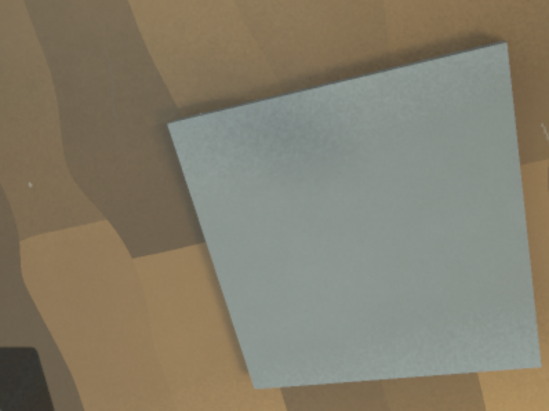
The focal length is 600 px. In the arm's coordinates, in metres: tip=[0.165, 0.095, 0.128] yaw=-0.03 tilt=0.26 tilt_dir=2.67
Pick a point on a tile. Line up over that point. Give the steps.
Tile: pixel (370, 224)
Where the gripper would land: (388, 208)
Gap right in the picture ≈ -0.006 m
Gap up in the picture ≈ -0.005 m
Picture right, in the arm's axes = (cos(yaw), sin(yaw)) = (cos(-0.03), sin(-0.03)) = (1.000, -0.030)
Picture up, in the arm's axes = (-sin(yaw), cos(yaw)) = (0.030, 1.000)
Move = gap right · picture right + gap up · picture up = -0.006 · (1.000, -0.030) + (-0.005) · (0.030, 1.000) = (-0.006, -0.005) m
New position = tip + move = (0.165, 0.095) + (-0.006, -0.005) = (0.159, 0.090) m
Distance to move = √((-0.006)² + (-0.005)²) = 0.008 m
Lined up to begin with (within 0.02 m)? 0.008 < 0.02, so yes
